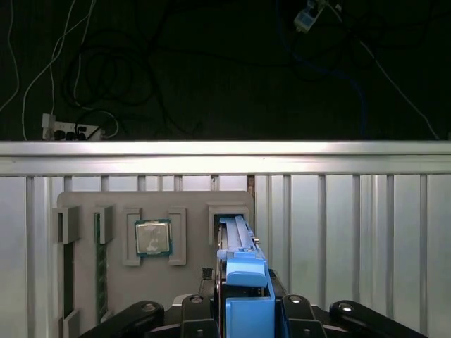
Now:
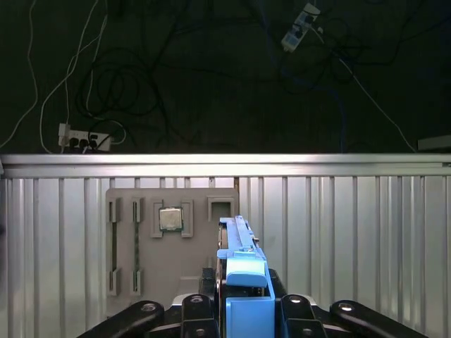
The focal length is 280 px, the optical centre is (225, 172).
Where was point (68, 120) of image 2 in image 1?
[53, 110]
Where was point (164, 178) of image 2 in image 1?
[144, 176]
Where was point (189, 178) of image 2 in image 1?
[181, 176]
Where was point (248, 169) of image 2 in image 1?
[268, 163]
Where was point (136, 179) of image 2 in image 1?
[103, 178]
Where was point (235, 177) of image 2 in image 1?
[248, 175]
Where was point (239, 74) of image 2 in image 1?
[245, 58]
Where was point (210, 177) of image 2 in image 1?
[212, 175]
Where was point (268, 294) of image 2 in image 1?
on the gripper
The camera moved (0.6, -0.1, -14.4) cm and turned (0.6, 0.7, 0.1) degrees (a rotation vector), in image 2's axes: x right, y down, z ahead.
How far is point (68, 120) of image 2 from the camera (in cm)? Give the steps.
Same point in image 1: (53, 110)
Lens distortion: small
With the camera's turn undone = (53, 110) rotated by (-0.6, -0.7, -0.1) degrees = (49, 113)
Shift in x = 49 − 68 = -19 px
Pixels from centre = 49 − 225 = -176 px
Depth = (focal length × move right − pixels from centre × move ahead) / shift = (280 × 0.6 − (-176) × (-14.4)) / (-19) = (168 − 2534.4) / (-19) = -2366.4 / (-19) = 124.5 cm
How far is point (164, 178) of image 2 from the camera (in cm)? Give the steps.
Same point in image 1: (144, 176)
Lens distortion: small
With the camera's turn undone = (144, 176) rotated by (-0.6, -0.7, -0.1) degrees = (140, 179)
Shift in x = 140 − 164 = -24 px
Pixels from centre = 140 − 225 = -85 px
Depth = (focal length × move right − pixels from centre × move ahead) / shift = (280 × 0.6 − (-85) × (-14.4)) / (-24) = (168 − 1224) / (-24) = -1056 / (-24) = 44.0 cm
